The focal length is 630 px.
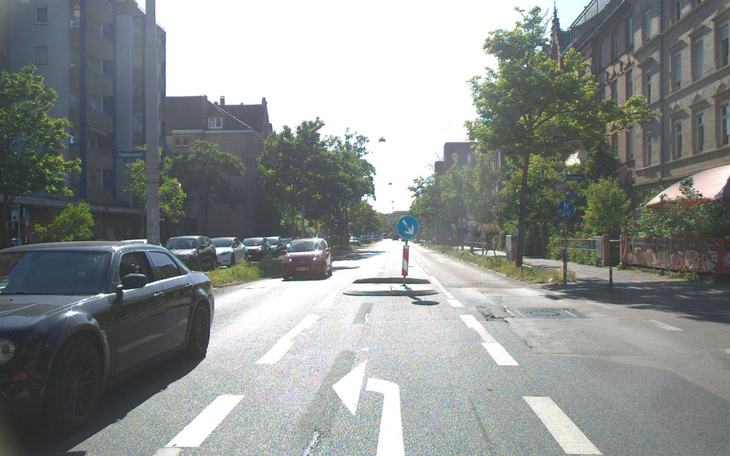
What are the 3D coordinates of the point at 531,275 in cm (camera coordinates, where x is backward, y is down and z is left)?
(-2194, 159, -586)

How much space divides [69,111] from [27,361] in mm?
45812

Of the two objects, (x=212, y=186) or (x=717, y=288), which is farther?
(x=212, y=186)

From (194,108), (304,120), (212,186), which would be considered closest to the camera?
(304,120)

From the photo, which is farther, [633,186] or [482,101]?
[633,186]

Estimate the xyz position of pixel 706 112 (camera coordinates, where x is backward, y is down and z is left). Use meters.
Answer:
(-30.88, -5.49, -16.93)

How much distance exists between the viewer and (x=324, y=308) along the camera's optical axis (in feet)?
42.9

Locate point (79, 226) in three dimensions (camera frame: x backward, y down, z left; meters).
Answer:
(-30.96, -0.07, 14.09)

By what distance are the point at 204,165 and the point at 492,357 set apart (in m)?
56.2

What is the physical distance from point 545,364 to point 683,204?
52.5ft

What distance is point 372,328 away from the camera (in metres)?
10.1

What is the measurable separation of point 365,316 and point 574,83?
592 inches

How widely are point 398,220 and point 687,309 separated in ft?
23.2

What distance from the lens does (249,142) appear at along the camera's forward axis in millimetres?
72823

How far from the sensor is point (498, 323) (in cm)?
1039

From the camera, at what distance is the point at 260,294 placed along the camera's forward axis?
16.4 m

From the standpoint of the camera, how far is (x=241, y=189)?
62954 millimetres

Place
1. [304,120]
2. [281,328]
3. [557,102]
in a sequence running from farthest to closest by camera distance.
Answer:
1. [304,120]
2. [557,102]
3. [281,328]

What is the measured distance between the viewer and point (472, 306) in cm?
1289

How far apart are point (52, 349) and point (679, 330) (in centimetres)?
855

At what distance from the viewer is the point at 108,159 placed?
48850mm

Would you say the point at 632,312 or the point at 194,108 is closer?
the point at 632,312

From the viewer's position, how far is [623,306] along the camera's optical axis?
12.9 meters
